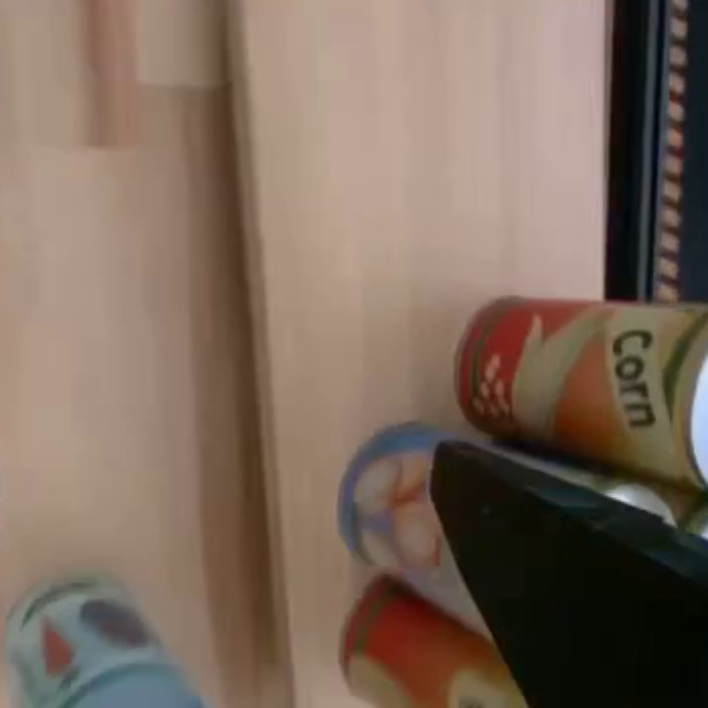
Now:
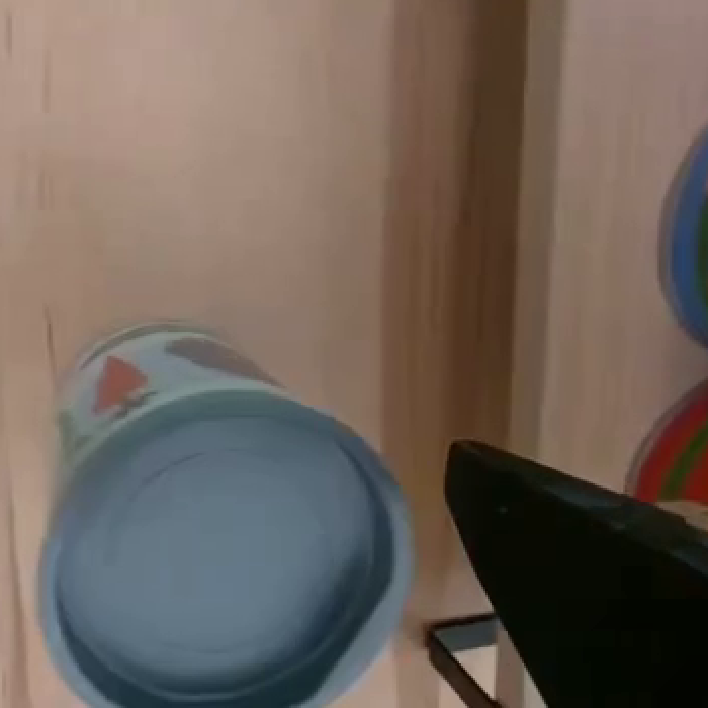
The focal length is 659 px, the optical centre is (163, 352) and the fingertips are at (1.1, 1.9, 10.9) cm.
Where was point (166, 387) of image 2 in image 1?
[88, 661]
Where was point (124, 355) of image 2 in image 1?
[54, 621]
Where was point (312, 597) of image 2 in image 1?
out of view
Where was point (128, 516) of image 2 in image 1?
out of view
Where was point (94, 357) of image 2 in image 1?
[32, 610]
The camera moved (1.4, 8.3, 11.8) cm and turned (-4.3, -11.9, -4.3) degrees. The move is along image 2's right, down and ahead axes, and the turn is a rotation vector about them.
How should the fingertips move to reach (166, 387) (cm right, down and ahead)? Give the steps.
Same point in image 1: (88, 661)
Lens distortion: small
With the camera's turn undone = (88, 661) rotated by (4.3, 11.9, 4.3) degrees = (205, 600)
Shift in y = 600 − 387 = 213 px
Pixels from centre = 600 − 352 = 248 px
Depth = (focal length × move down − pixels from centre × move ahead) ÷ shift = (659 × 8.3 − 248 × 11.8) ÷ 213 = (5469.7 − 2926.4) ÷ 213 = 2543.3 ÷ 213 = 11.9 cm
Right of the camera = (x − centre x) × depth ÷ focal length = (166 − 163) × 11.9 ÷ 659 = 0.1 cm
Down from the camera = (y − centre y) × depth ÷ focal length = (387 − 352) × 11.9 ÷ 659 = 0.6 cm
From the fingertips = (right, down, depth) − fingertips = (0.1, 0.6, 11.9) − (1.1, 1.9, 10.9) = (-1.0, -1.3, 1.0) cm
If I closed now, would that point be between the fingertips? maybe
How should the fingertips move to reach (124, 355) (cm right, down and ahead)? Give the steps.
Same point in image 1: (54, 621)
Lens distortion: small
With the camera's turn undone = (54, 621) rotated by (4.3, 11.9, 4.3) degrees = (176, 558)
Shift in y = 558 − 355 = 203 px
Pixels from centre = 558 − 352 = 206 px
Depth = (focal length × move down − pixels from centre × move ahead) ÷ shift = (659 × 8.3 − 206 × 11.8) ÷ 203 = (5469.7 − 2430.8) ÷ 203 = 3038.9 ÷ 203 = 15.0 cm
Right of the camera = (x − centre x) × depth ÷ focal length = (124 − 163) × 15.0 ÷ 659 = -0.9 cm
Down from the camera = (y − centre y) × depth ÷ focal length = (355 − 352) × 15.0 ÷ 659 = 0.1 cm
From the fingertips = (right, down, depth) − fingertips = (-0.9, 0.1, 15.0) − (1.1, 1.9, 10.9) = (-2.0, -1.8, 4.1) cm
If I closed now, would that point be between the fingertips? no
